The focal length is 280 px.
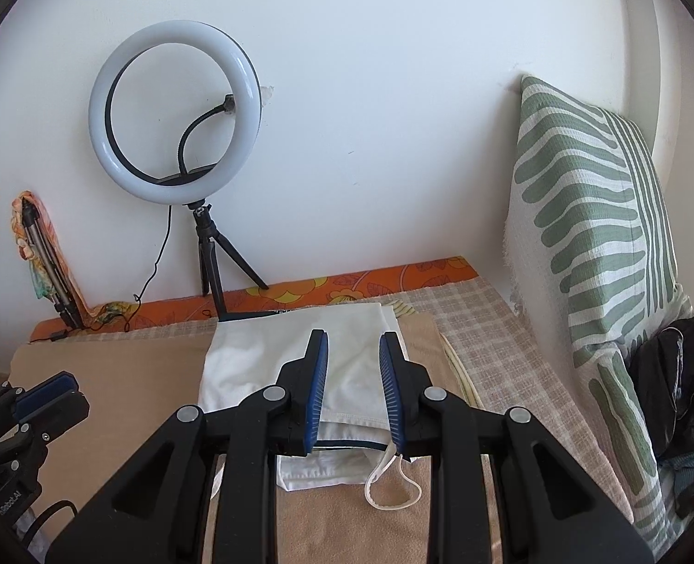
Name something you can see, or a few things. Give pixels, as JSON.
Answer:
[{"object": "green-striped pillow", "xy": [602, 235]}]

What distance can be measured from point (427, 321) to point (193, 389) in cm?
37.2

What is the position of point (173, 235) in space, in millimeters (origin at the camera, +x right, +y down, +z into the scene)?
(-309, -79, 433)

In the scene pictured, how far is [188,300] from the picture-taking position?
0.51 m

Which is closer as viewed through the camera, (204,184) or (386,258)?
(204,184)

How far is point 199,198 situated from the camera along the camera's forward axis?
1.110 ft

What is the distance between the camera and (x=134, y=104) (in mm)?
275

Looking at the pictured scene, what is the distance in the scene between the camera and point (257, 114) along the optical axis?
274 millimetres

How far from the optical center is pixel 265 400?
0.07 metres

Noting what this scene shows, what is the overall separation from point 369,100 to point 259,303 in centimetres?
39.5

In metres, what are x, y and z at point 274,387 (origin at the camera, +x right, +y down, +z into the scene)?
(-0.022, 0.033, 0.081)

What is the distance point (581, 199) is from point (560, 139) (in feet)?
0.36

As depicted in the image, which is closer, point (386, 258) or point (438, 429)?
point (438, 429)

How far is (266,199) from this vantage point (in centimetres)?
43.8

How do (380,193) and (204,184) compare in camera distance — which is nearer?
(204,184)

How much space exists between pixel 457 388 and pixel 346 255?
12.45 inches

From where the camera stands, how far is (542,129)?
35.7cm

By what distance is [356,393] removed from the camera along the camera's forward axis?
29.1 centimetres
